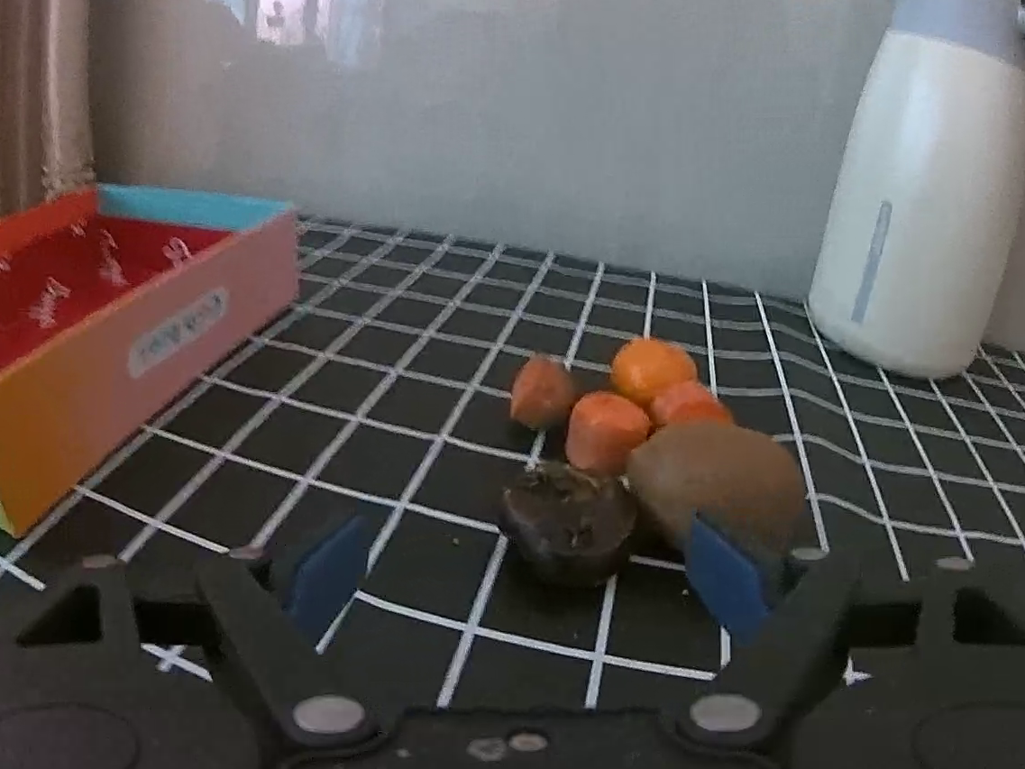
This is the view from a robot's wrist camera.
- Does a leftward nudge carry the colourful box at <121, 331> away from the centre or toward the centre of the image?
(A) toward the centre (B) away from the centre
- B
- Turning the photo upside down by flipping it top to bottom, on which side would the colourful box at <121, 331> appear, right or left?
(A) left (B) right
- A
